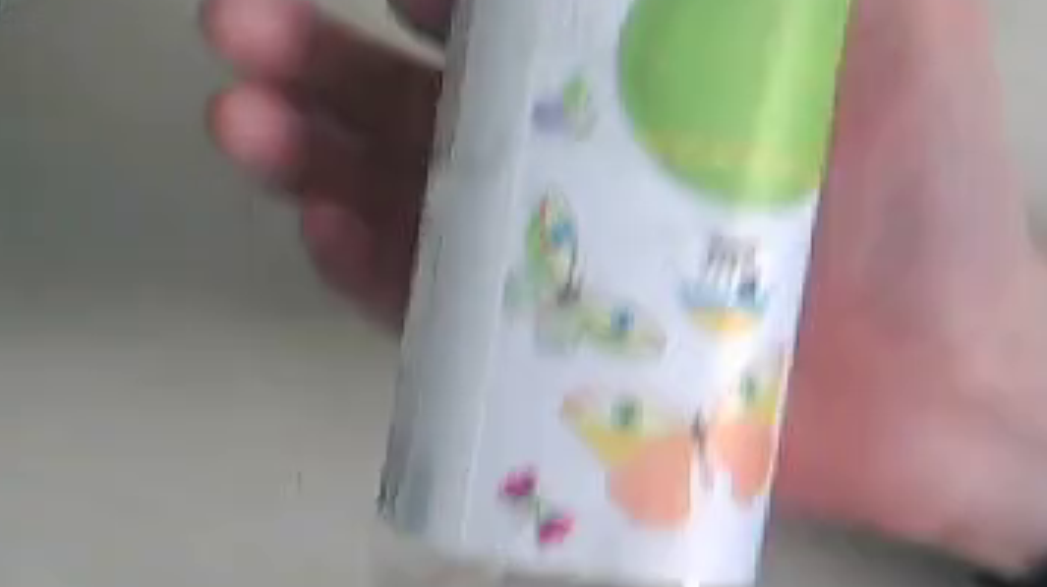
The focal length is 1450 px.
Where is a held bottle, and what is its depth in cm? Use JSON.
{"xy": [635, 172], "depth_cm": 18.4}
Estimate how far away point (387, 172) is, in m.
0.255
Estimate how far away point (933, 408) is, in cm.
24.9
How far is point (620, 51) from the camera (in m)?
0.183
